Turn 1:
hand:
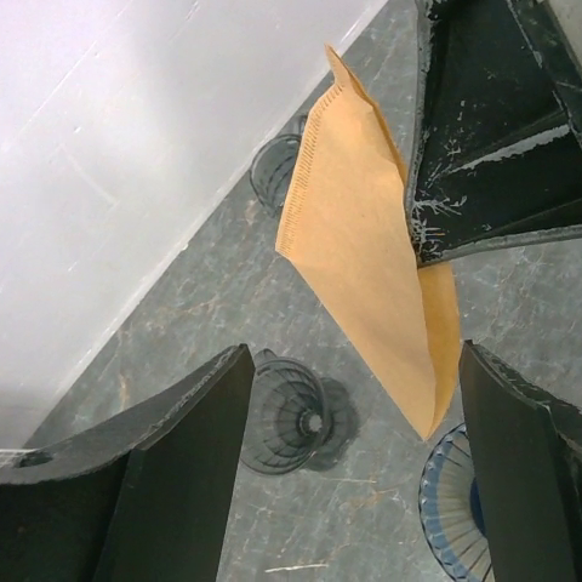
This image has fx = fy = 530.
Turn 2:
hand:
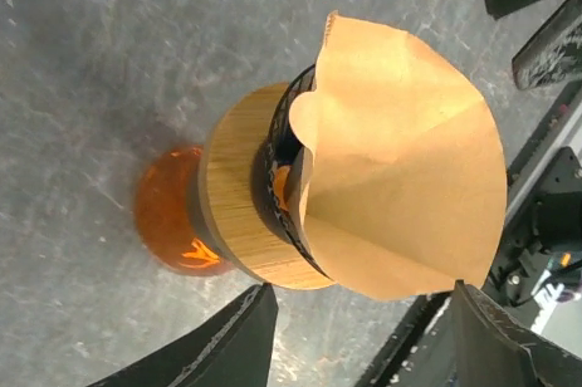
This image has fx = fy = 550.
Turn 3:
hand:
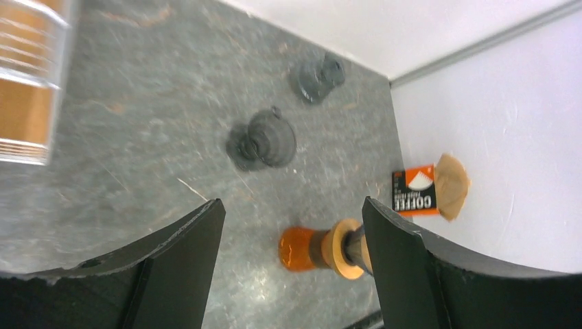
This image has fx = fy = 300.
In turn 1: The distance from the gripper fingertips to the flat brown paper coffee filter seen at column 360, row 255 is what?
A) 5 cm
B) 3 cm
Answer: A
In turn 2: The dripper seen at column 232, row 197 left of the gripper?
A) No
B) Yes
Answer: B
